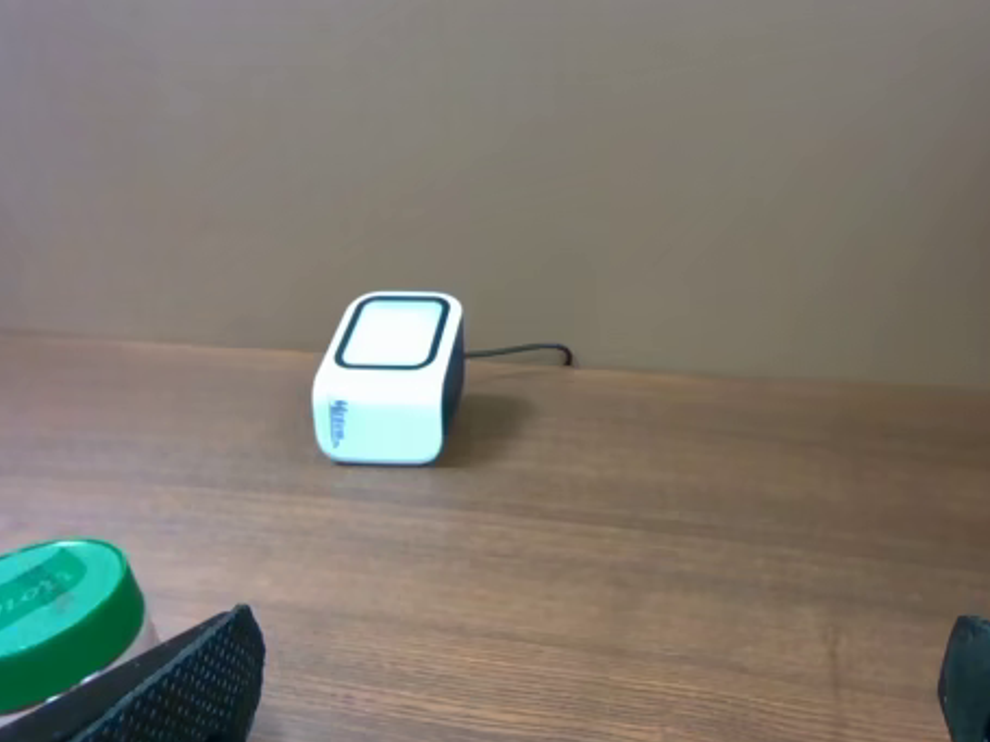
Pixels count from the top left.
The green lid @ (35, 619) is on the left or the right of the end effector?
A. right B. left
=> B
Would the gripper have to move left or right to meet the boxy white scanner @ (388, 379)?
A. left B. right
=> A
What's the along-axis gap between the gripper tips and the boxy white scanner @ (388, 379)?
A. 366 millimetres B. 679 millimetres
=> A
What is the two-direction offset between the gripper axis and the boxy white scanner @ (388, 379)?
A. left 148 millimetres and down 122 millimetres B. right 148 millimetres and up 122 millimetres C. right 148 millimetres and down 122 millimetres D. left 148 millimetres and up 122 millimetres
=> A
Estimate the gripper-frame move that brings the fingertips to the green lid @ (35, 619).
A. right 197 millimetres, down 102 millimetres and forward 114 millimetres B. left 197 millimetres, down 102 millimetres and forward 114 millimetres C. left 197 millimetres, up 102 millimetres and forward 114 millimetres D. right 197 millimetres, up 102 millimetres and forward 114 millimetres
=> B
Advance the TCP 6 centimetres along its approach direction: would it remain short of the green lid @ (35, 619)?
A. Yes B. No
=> A
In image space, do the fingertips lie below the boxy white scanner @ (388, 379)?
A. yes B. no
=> A
